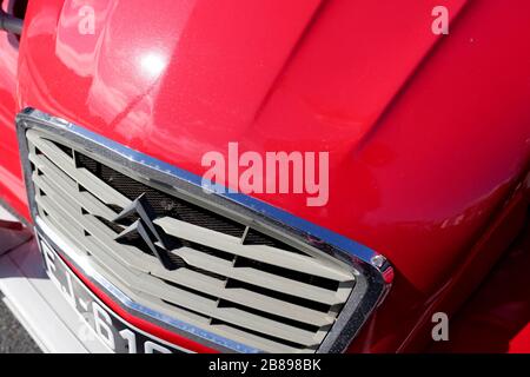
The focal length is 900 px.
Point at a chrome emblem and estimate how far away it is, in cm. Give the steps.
Location: (146, 231)
Opposite edges: (126, 207), (176, 266)
Size in pixels = √((176 − 126)² + (266 − 207)²) = 77 px
True size ≈ 10.5 cm
Distance from the camera = focal length × true size ÷ size in pixels = 900 × 10.5 ÷ 77 = 122.7 cm
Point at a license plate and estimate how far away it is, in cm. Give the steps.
Location: (98, 311)
Opposite edges: (38, 239), (172, 352)
Size in pixels = √((172 − 38)² + (352 − 239)²) = 175 px
True size ≈ 27.5 cm
Distance from the camera = focal length × true size ÷ size in pixels = 900 × 27.5 ÷ 175 = 141.4 cm
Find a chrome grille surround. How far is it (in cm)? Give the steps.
Location: (232, 207)
Opposite edges: (24, 169), (363, 321)
Size in pixels = √((363 − 24)² + (321 − 169)²) = 372 px
True size ≈ 49.2 cm
Distance from the camera = focal length × true size ÷ size in pixels = 900 × 49.2 ÷ 372 = 119.0 cm
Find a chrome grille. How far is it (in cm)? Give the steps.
Location: (210, 252)
Opposite edges: (31, 174), (332, 325)
Size in pixels = √((332 − 31)² + (325 − 174)²) = 337 px
True size ≈ 46.8 cm
Distance from the camera = focal length × true size ÷ size in pixels = 900 × 46.8 ÷ 337 = 125.0 cm
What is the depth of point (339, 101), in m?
1.15
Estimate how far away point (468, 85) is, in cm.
115.9
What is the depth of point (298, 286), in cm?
118.7
